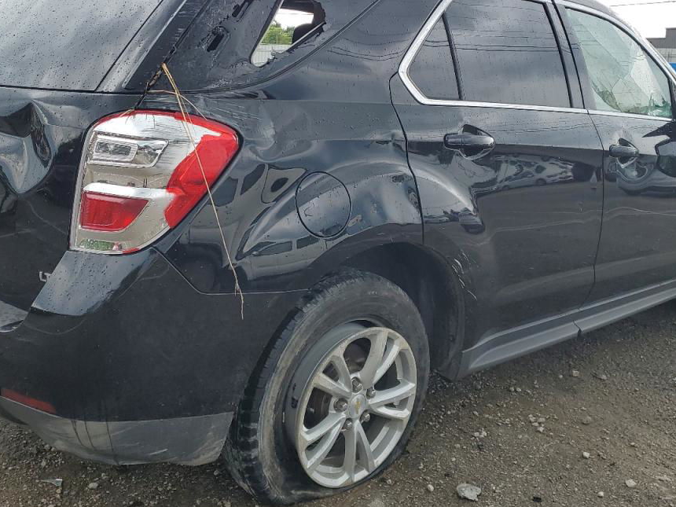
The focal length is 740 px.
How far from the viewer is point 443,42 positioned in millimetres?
2518

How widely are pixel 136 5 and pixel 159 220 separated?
0.65 metres

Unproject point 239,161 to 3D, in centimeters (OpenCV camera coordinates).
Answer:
(-26, -24, 191)

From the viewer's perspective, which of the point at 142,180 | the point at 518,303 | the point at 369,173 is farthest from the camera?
the point at 518,303

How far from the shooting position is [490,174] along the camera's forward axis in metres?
2.58

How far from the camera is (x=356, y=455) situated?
244 cm

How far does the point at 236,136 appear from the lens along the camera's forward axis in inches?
75.5

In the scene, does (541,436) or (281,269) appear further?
(541,436)

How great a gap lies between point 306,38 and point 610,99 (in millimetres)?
1683

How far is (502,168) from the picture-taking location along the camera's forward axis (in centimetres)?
262

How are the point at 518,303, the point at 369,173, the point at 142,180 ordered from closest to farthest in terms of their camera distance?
the point at 142,180, the point at 369,173, the point at 518,303

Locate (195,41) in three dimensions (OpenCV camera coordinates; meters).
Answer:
(-0.38, -0.57, 1.93)

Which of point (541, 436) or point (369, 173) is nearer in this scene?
point (369, 173)

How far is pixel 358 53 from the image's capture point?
225cm

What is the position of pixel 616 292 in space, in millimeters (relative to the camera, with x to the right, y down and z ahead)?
(1270, 177, 3413)

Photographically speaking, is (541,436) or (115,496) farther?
(541,436)

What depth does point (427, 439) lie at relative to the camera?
2883mm

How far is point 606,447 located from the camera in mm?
2900

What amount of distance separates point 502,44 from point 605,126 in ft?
2.24

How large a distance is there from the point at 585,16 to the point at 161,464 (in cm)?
257

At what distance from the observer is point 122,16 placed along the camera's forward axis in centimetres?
200

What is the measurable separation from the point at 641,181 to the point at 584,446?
47.3 inches

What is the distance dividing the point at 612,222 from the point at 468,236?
0.98 m
